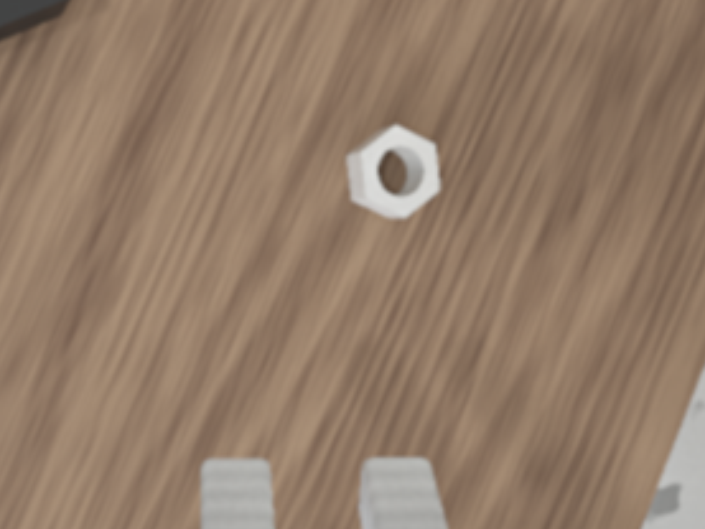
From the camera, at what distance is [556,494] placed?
8.01 inches

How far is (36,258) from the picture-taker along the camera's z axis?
0.559ft

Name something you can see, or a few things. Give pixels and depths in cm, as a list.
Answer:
- nut [416, 164]: 18.8 cm

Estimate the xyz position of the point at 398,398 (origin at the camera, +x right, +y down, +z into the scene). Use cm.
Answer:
(0.7, 2.3, 19.2)

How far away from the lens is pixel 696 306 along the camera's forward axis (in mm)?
213

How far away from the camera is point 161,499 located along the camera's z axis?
7.01 inches

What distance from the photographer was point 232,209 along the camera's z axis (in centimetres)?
18.1

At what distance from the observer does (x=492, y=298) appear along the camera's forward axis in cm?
19.8

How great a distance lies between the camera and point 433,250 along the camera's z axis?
0.194 metres

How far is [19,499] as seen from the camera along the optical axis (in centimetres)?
17.0
